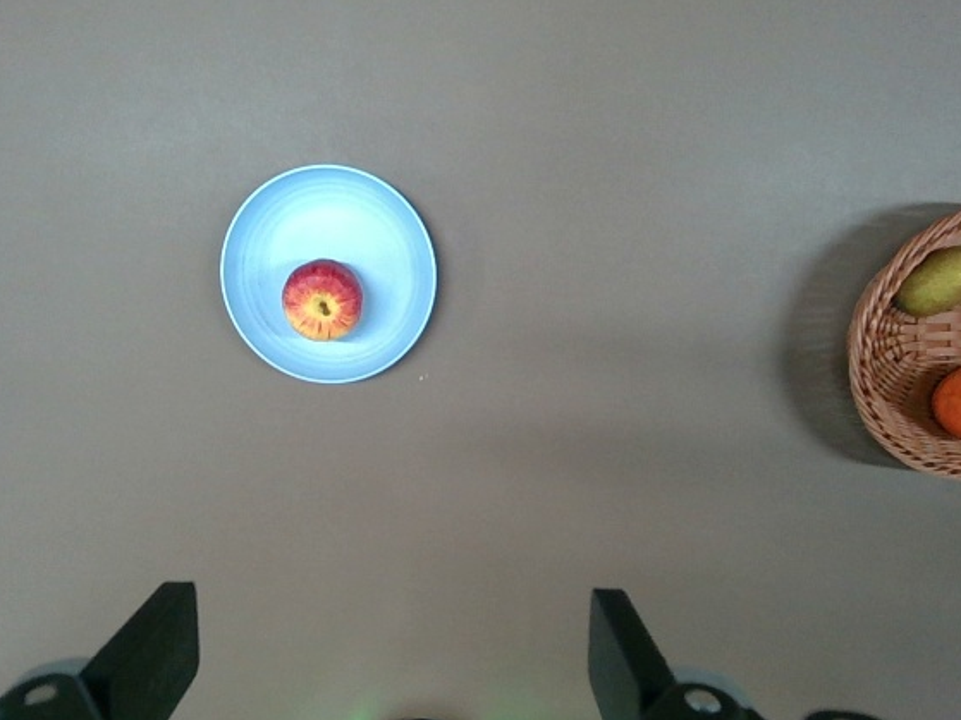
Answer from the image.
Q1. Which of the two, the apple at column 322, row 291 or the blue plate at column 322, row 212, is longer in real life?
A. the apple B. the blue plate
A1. B

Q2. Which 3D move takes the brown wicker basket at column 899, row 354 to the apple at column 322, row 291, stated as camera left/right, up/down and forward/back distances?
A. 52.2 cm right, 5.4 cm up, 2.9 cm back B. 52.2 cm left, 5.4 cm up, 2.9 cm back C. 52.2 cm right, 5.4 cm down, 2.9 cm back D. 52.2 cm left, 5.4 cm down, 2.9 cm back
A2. B

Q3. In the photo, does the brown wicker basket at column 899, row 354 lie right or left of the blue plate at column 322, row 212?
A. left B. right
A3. B

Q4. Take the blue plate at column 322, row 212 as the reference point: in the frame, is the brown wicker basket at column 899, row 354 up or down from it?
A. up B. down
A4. B

